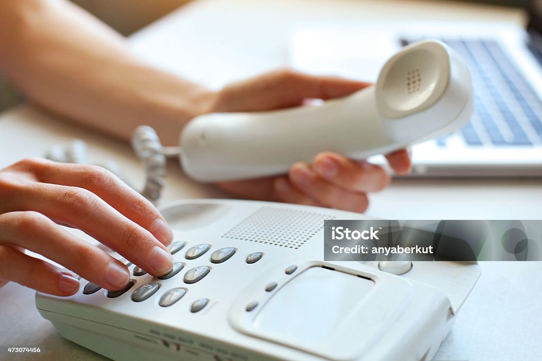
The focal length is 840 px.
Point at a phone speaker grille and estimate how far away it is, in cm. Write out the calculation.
Pixel: (279, 227)
Opposite edges: (222, 235), (333, 218)
Apparent size = sqrt((333 - 222)**2 + (235 - 218)**2) = 112 px
Physical size ~ 6.0 cm
Distance from the camera = focal length * physical size / apparent size = 840 * 6.0 / 112 = 45.0 cm
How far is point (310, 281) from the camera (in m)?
0.398
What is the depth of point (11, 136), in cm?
61.7
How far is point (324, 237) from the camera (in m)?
0.431
